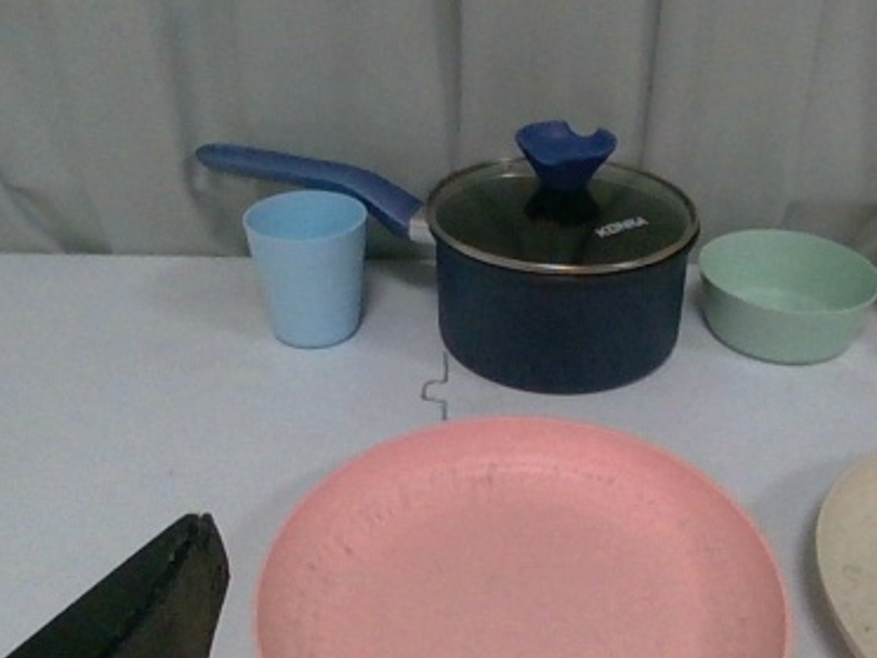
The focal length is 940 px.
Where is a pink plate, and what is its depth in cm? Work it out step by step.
Pixel: (526, 619)
Edges: (258, 626), (790, 626)
Apparent size = 790 - 258 = 532 px
Physical size ≈ 22.0 cm
Depth = focal length × physical size / apparent size = 940 × 22.0 / 532 = 38.9 cm
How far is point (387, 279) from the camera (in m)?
0.705
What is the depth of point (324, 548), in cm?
44.0
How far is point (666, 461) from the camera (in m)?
0.481
